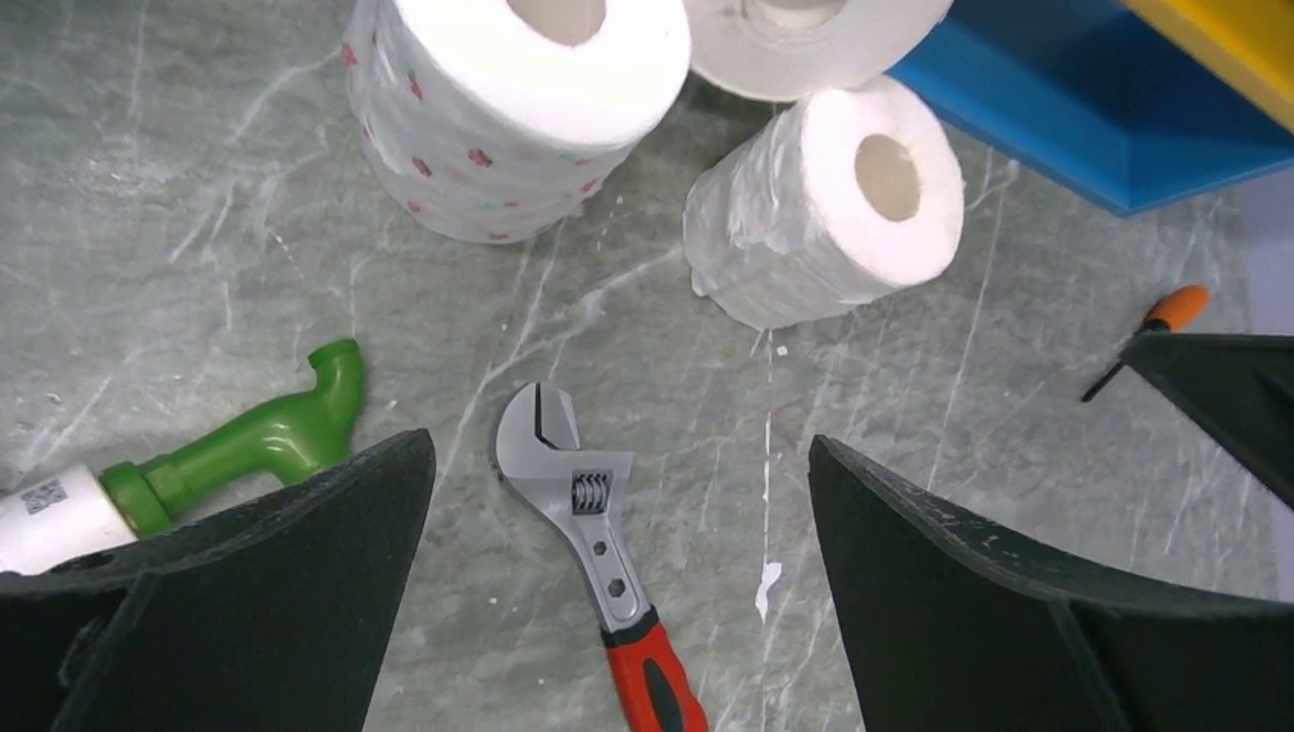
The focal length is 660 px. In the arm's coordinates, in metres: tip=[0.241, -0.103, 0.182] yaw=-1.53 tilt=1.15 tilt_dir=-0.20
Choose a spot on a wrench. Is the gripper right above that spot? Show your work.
Wrench: pixel (568, 479)
Where the gripper would land: (454, 473)
Gap right in the image ~ 0.049 m
Gap up in the image ~ -0.002 m
Image right, in the arm's axes = (cos(yaw), sin(yaw)) = (cos(-1.53), sin(-1.53)) = (0.041, -0.999)
Image up, in the arm's axes = (-sin(yaw), cos(yaw)) = (0.999, 0.041)
Move = gap right * image right + gap up * image up = 0.049 * (0.041, -0.999) + (-0.002) * (0.999, 0.041) = (0.000, -0.049) m
New position = tip + move = (0.241, -0.103) + (0.000, -0.049) = (0.241, -0.152) m
Length of the move = sqrt(0.000**2 + (-0.049)**2) = 0.049 m
Lined up (within 0.02 m)? 0.049 >= 0.02, so no
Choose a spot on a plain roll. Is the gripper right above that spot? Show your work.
Plain roll: pixel (824, 209)
Where the gripper would land: (454, 473)
Gap right in the image ~ 0.123 m
Gap up in the image ~ 0.110 m
Image right, in the arm's axes = (cos(yaw), sin(yaw)) = (cos(-1.53), sin(-1.53)) = (0.041, -0.999)
Image up, in the arm's axes = (-sin(yaw), cos(yaw)) = (0.999, 0.041)
Move = gap right * image right + gap up * image up = 0.123 * (0.041, -0.999) + 0.110 * (0.999, 0.041) = (0.115, -0.118) m
New position = tip + move = (0.241, -0.103) + (0.115, -0.118) = (0.356, -0.221) m
Length of the move = sqrt(0.115**2 + (-0.118)**2) = 0.165 m
Lined up (within 0.02 m)? 0.165 >= 0.02, so no
